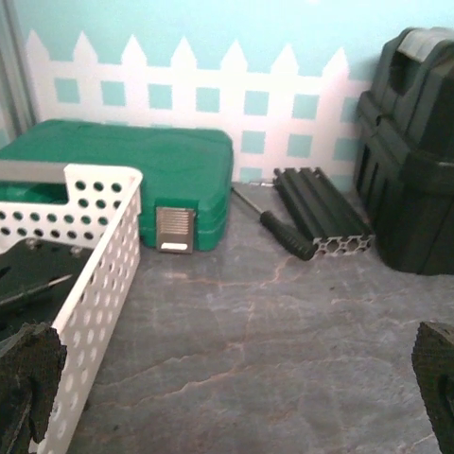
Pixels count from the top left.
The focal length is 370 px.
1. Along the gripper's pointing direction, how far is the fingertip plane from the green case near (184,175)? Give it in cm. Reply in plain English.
The fingertips would come level with the green case near (184,175) after a forward move of 28.7 centimeters.
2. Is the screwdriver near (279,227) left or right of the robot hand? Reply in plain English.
The screwdriver near (279,227) lies to the gripper's right.
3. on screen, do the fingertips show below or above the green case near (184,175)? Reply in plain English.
The fingertips appear below the green case near (184,175) in the picture.
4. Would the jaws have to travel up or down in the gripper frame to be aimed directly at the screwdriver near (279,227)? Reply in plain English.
In the gripper's frame, pointing straight at the screwdriver near (279,227) requires the gripper to move down.
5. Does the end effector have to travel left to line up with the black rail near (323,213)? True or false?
false
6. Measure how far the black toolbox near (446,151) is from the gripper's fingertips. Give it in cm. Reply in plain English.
Measured at the fingertips, my distance to the black toolbox near (446,151) is 24.9 centimeters.
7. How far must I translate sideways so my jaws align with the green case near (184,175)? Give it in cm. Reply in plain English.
In the left-right direction, the green case near (184,175) is displaced from the claw by 5.8 centimeters left.
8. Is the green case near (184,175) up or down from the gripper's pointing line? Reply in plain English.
To aim directly at the green case near (184,175), the end effector must shift, in its own frame, down.
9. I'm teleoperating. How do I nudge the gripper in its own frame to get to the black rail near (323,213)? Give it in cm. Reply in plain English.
In the end effector's own frame, reaching the black rail near (323,213) takes a move of 8.4 centimeters right, 7.7 centimeters down and 28.1 centimeters forward.
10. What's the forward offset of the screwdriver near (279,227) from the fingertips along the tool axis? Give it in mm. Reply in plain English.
The fingertips would come level with the screwdriver near (279,227) after a forward move of 266 millimeters.
